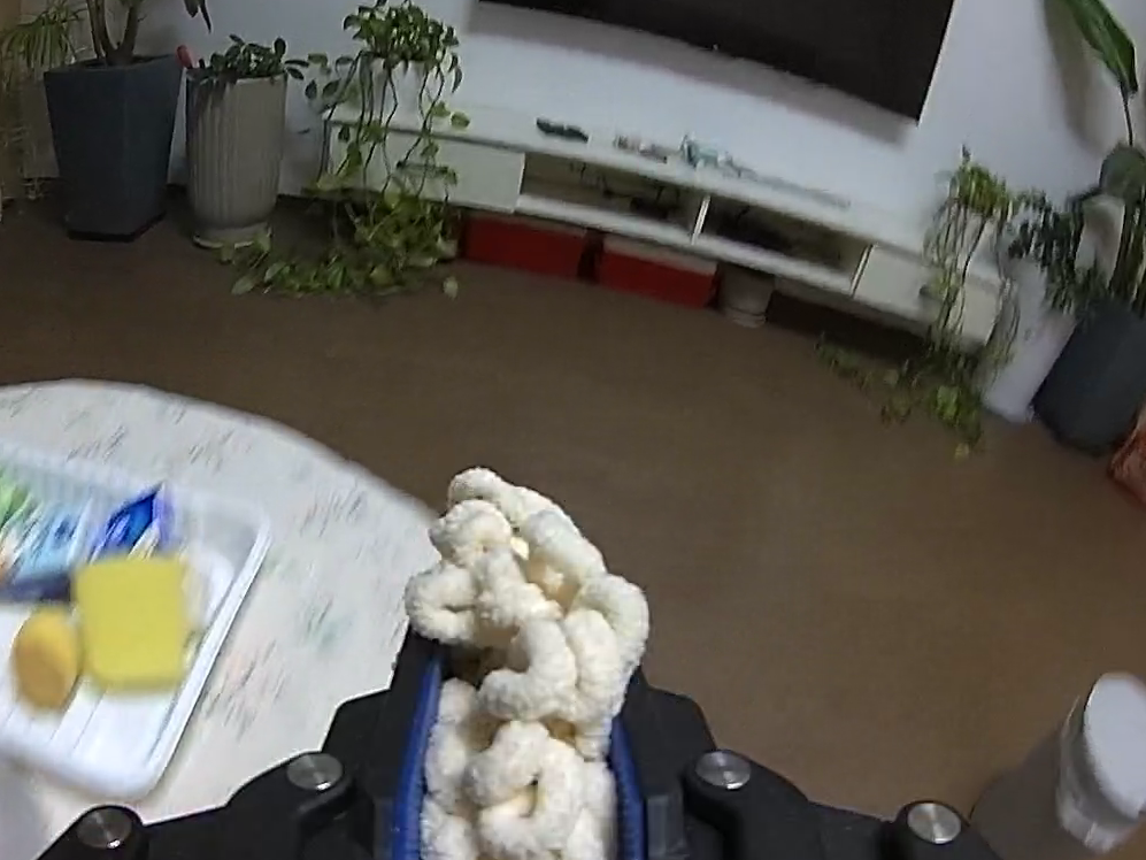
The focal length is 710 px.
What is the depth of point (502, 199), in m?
1.72
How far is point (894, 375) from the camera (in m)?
1.92
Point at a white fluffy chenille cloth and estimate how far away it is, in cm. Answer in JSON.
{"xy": [525, 605], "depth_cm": 9.8}
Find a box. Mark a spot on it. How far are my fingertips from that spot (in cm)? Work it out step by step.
Where the fingertips would meet: at (518, 656), depth: about 12.9 cm
Box: at (660, 273), depth: about 191.3 cm
Forward = object depth - fingertip depth = 191.3 - 12.9 = 178.4 cm
Right of the fingertips: about 41.6 cm
Down from the fingertips: about -56.9 cm
Straight-line distance = sqrt(forward^2 + right^2 + down^2) = sqrt(178.4^2 + 41.6^2 + (-56.9)^2) = 191.8 cm
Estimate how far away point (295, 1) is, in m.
1.65
